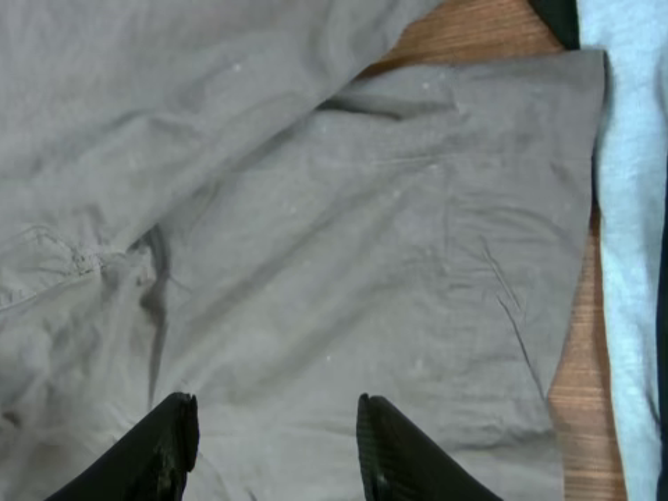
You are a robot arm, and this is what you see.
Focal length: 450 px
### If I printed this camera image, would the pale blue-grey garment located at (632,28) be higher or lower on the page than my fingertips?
Higher.

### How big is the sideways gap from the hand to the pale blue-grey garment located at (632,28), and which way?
Right 139 mm.

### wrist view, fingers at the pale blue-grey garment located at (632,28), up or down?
Up.

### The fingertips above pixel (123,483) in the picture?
Yes.

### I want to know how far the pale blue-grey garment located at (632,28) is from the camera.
176 mm.

